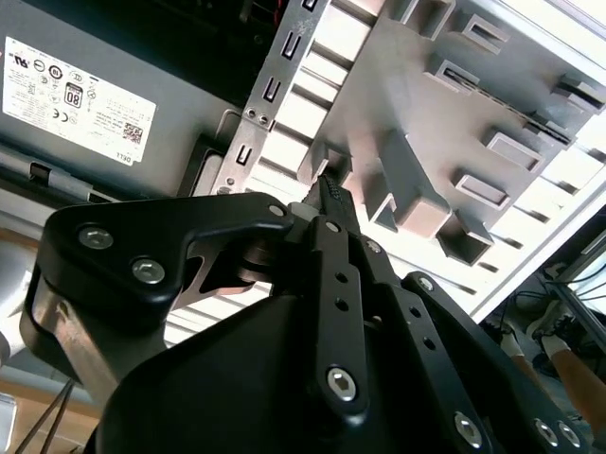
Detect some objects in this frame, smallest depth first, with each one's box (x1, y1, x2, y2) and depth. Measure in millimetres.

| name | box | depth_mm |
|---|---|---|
| gray metal bracket | [365, 131, 451, 238] | 256 |
| gray metal bracket | [455, 13, 510, 55] | 293 |
| gray metal bracket | [424, 54, 480, 96] | 303 |
| gray metal bracket | [553, 76, 606, 114] | 313 |
| gray metal bracket | [524, 114, 576, 149] | 325 |
| gray metal bracket | [297, 141, 353, 185] | 337 |
| gray metal bracket | [482, 129, 544, 173] | 345 |
| gray metal bracket | [453, 169, 510, 210] | 371 |
| gray metal bracket | [437, 210, 494, 266] | 412 |

